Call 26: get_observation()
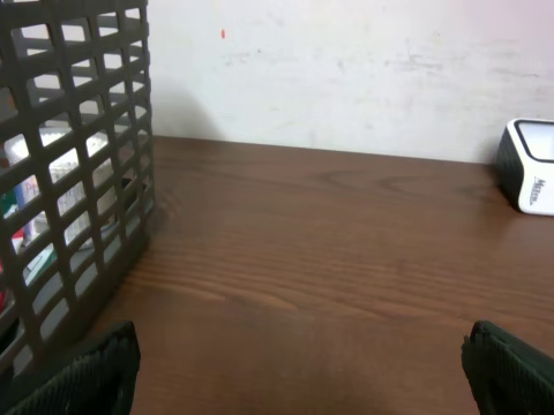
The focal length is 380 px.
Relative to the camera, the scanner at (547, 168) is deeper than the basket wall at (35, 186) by 7.9 inches.
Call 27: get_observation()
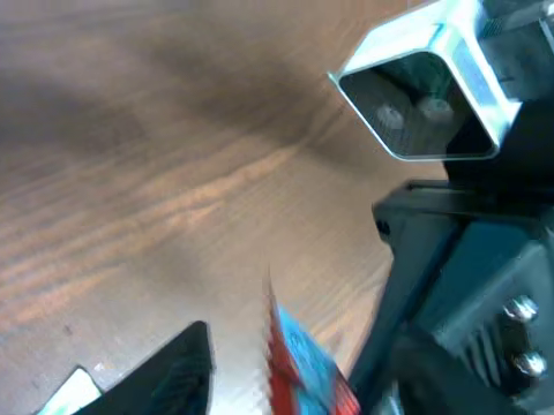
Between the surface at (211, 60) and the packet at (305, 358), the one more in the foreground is the packet at (305, 358).
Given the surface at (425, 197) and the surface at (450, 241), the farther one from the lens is the surface at (425, 197).
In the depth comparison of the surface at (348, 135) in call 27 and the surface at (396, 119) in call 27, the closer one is the surface at (396, 119) in call 27.
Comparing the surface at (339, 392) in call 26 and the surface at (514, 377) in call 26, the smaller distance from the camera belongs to the surface at (514, 377) in call 26.
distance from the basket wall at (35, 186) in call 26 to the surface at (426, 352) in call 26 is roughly 11.3 inches
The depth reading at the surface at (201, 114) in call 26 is 24.9 inches.
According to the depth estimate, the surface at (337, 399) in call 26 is 10.0 inches from the camera.
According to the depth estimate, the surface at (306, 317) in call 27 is 14.8 inches from the camera.
